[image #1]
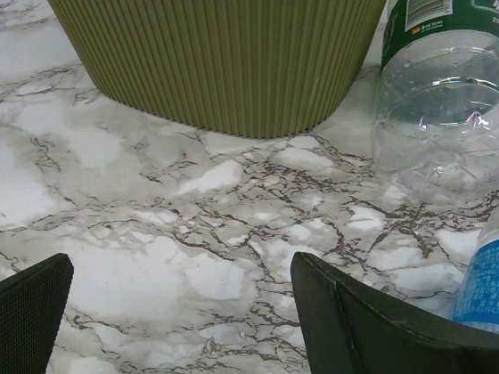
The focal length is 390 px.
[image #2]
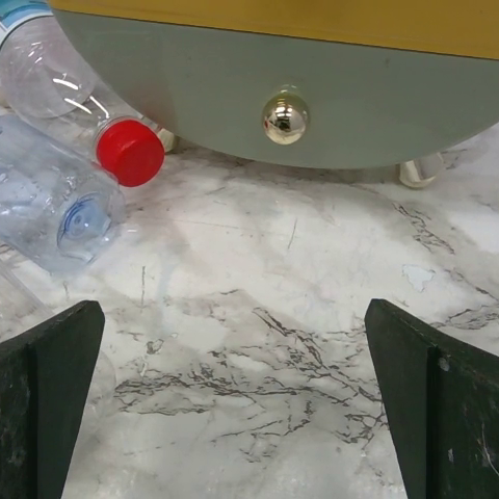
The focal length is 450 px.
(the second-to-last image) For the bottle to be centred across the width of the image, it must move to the left.
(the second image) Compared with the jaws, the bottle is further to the left in the image.
